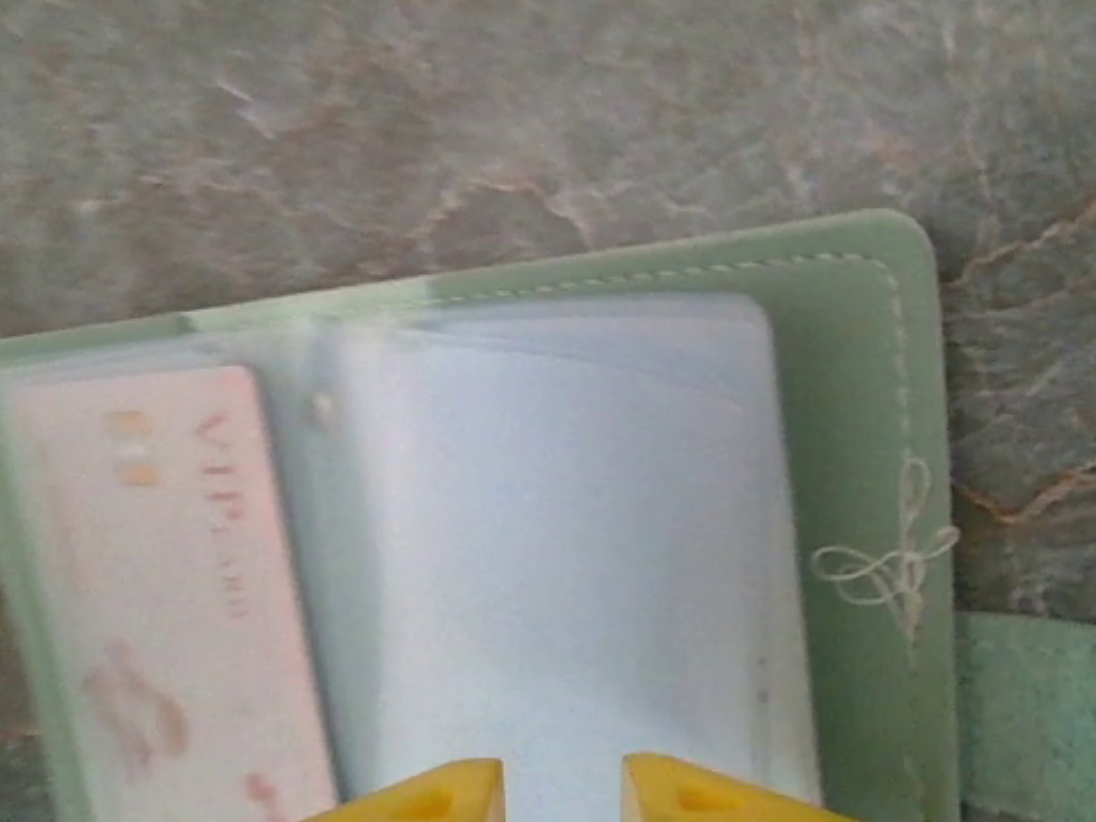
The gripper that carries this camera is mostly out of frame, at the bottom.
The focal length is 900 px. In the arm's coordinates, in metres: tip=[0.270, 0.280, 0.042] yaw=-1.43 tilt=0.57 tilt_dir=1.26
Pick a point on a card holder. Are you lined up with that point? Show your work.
Card holder: at (856, 408)
Going straight down, the gripper lands at: (606, 746)
Gap right in the image ≈ 0.024 m
Gap up in the image ≈ 0.040 m
Image right, in the arm's axes = (cos(yaw), sin(yaw)) = (cos(-1.43), sin(-1.43)) = (0.140, -0.990)
Image up, in the arm's axes = (-sin(yaw), cos(yaw)) = (0.990, 0.140)
Move = gap right × image right + gap up × image up = 0.024 × (0.140, -0.990) + 0.040 × (0.990, 0.140) = (0.043, -0.018) m
New position = tip + move = (0.270, 0.280) + (0.043, -0.018) = (0.313, 0.262) m
Distance to move = √(0.043² + (-0.018)²) = 0.047 m
Lined up (within 0.02 m)? 0.047 ≥ 0.02, so no
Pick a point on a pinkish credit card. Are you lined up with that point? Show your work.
Pinkish credit card: at (159, 603)
Going straight down, the gripper lands at: (606, 746)
Gap right in the image ≈ -0.074 m
Gap up in the image ≈ 0.004 m
Image right, in the arm's axes = (cos(yaw), sin(yaw)) = (cos(-1.43), sin(-1.43)) = (0.140, -0.990)
Image up, in the arm's axes = (-sin(yaw), cos(yaw)) = (0.990, 0.140)
Move = gap right × image right + gap up × image up = -0.074 × (0.140, -0.990) + 0.004 × (0.990, 0.140) = (-0.006, 0.074) m
New position = tip + move = (0.270, 0.280) + (-0.006, 0.074) = (0.264, 0.354) m
Distance to move = √((-0.006)² + 0.074²) = 0.074 m
Lined up (within 0.02 m)? 0.074 ≥ 0.02, so no
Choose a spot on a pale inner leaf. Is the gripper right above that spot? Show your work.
Pale inner leaf: at (548, 511)
Going straight down, the gripper lands at: (606, 746)
Gap right in the image ≈ -0.006 m
Gap up in the image ≈ 0.027 m
Image right, in the arm's axes = (cos(yaw), sin(yaw)) = (cos(-1.43), sin(-1.43)) = (0.140, -0.990)
Image up, in the arm's axes = (-sin(yaw), cos(yaw)) = (0.990, 0.140)
Move = gap right × image right + gap up × image up = -0.006 × (0.140, -0.990) + 0.027 × (0.990, 0.140) = (0.026, 0.010) m
New position = tip + move = (0.270, 0.280) + (0.026, 0.010) = (0.296, 0.290) m
Distance to move = √(0.026² + 0.010²) = 0.028 m
Lined up (within 0.02 m)? 0.028 ≥ 0.02, so no
